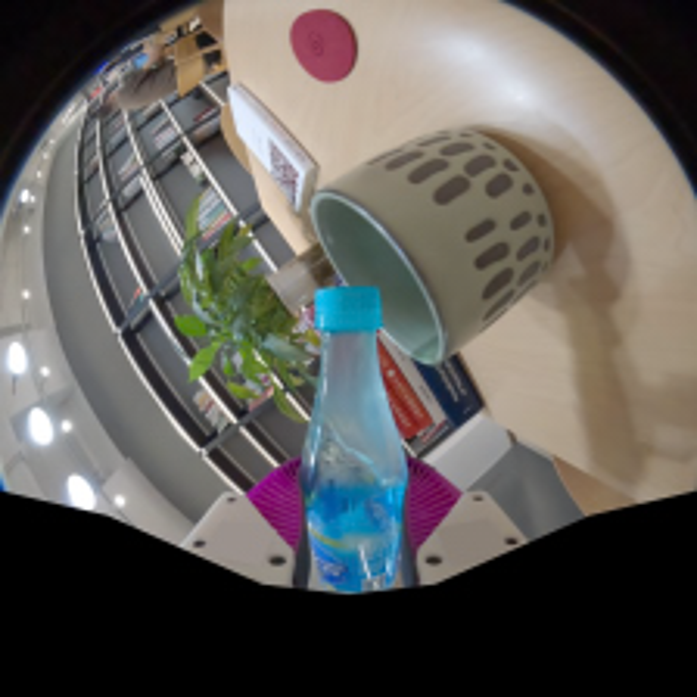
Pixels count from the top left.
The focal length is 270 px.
additional distance the point at <471, 483> beyond the point at <458, 390>:
6 feet
more remote of the point at <328, 197> and the point at <154, 197>:
the point at <154, 197>
the point at <530, 511> distance to camera:
5 feet
camera depth of the point at <216, 169>:
5 feet
distance between the point at <530, 511> and the point at <216, 169>:
12 feet
